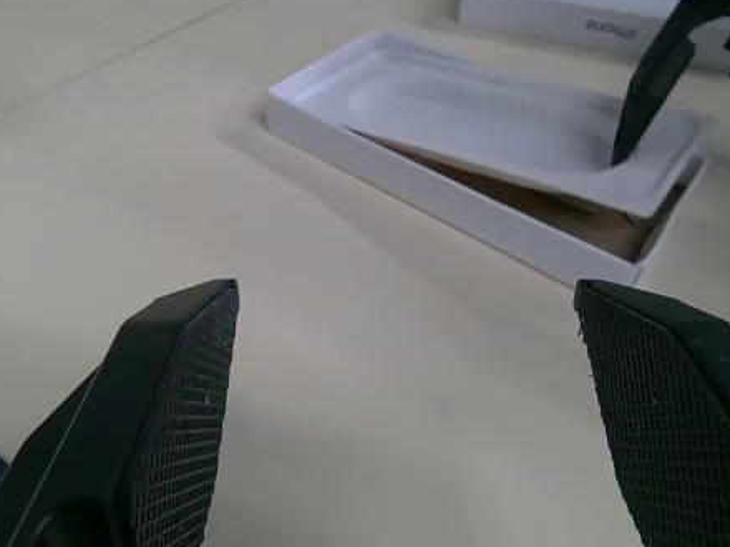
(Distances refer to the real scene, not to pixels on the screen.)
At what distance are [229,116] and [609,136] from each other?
0.556 ft

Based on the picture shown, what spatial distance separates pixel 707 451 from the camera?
0.225ft

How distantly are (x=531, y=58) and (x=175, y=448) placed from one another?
0.34 metres

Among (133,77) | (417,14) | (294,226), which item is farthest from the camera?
(417,14)

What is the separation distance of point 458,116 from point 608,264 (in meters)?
0.11

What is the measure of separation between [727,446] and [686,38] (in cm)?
23.4

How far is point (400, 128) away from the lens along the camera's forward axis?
0.29m

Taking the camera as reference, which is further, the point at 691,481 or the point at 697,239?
the point at 697,239

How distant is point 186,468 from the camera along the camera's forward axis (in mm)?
74

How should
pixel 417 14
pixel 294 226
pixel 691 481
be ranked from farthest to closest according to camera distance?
pixel 417 14, pixel 294 226, pixel 691 481

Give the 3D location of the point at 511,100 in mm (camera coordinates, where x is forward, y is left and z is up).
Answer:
(309, -70, 83)

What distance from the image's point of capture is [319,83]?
310 millimetres

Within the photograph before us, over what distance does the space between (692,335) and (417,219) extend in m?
0.18

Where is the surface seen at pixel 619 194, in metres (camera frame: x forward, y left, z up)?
(0.255, -0.099, 0.031)

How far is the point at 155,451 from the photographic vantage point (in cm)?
6.5

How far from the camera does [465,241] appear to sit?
0.25 m

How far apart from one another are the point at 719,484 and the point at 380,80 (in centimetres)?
28.0

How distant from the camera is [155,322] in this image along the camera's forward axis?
7.8cm

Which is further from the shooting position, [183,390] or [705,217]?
[705,217]

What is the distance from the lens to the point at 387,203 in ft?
0.85

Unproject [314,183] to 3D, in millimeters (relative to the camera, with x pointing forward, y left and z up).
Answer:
(264, 21, 37)

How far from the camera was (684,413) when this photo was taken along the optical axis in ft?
0.24

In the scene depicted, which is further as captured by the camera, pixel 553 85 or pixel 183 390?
pixel 553 85
